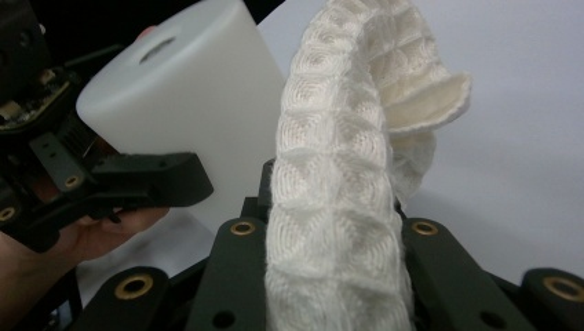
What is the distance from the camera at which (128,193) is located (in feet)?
0.44

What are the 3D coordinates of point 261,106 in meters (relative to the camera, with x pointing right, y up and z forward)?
(-0.014, 0.028, 0.142)

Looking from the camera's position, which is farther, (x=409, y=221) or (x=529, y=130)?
(x=529, y=130)

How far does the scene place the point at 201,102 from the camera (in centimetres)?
12.7

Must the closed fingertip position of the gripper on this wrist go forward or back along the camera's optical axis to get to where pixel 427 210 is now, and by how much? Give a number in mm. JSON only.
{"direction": "forward", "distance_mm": 52}

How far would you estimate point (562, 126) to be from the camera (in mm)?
158

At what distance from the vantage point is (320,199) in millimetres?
62

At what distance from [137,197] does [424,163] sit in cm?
12.5

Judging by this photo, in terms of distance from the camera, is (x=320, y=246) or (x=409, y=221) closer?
(x=320, y=246)

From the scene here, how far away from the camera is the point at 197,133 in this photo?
0.13 m

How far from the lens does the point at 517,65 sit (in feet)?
0.65

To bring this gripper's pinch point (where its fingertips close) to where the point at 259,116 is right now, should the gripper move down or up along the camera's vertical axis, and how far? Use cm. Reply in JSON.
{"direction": "up", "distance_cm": 2.9}

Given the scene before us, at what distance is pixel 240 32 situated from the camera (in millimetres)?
128

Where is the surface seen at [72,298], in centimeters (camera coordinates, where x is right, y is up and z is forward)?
(-19.1, -11.6, 25.9)

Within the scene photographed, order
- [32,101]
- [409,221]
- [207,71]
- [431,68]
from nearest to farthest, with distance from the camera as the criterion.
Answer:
1. [409,221]
2. [431,68]
3. [207,71]
4. [32,101]

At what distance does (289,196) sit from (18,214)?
14.3 cm

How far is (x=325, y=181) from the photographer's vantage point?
0.06 metres

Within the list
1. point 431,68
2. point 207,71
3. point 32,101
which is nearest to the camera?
point 431,68

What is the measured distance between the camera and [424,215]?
16.3 cm

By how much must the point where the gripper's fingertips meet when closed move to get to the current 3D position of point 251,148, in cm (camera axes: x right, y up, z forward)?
(-2.8, 1.5, 3.1)

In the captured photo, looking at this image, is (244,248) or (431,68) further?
(431,68)

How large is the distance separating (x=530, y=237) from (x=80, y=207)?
206mm

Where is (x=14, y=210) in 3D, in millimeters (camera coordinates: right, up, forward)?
(-127, -21, 136)

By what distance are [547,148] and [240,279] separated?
174 mm

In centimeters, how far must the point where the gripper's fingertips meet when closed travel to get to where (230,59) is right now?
6.3

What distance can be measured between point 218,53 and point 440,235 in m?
0.10
